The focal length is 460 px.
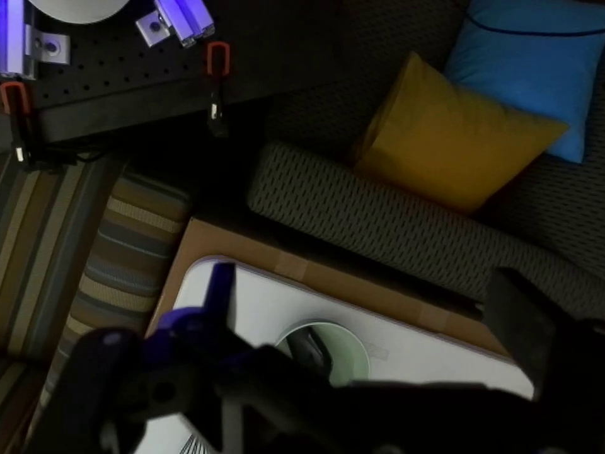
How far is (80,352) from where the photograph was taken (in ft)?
0.33

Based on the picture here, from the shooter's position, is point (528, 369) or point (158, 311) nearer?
point (528, 369)

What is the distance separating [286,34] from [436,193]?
14.62 inches

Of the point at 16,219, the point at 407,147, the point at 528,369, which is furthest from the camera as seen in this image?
the point at 16,219

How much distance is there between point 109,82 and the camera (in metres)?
0.59

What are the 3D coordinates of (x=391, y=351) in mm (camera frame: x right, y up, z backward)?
(140, -197, -737)

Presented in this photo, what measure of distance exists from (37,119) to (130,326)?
34.5cm

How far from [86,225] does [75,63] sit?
400mm

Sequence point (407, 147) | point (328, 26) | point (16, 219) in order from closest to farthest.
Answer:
point (328, 26), point (407, 147), point (16, 219)

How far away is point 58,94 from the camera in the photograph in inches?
22.73

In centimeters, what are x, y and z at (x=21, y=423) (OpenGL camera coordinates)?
(-49.3, -34.5, -78.9)

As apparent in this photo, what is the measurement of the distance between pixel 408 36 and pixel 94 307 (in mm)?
717

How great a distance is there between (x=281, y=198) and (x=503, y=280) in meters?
0.59

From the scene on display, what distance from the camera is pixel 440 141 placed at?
2.529 ft

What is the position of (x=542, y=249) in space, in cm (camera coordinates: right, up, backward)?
(40.0, -3.8, -79.2)

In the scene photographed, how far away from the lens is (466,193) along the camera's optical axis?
0.82 metres

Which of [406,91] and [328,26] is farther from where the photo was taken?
[406,91]

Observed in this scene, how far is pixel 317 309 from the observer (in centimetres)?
70.7

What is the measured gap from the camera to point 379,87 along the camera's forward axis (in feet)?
2.79

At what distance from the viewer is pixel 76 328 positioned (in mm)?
731

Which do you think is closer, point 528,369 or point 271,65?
point 528,369

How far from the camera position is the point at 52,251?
0.89 meters

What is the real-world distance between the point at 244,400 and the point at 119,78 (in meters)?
0.59
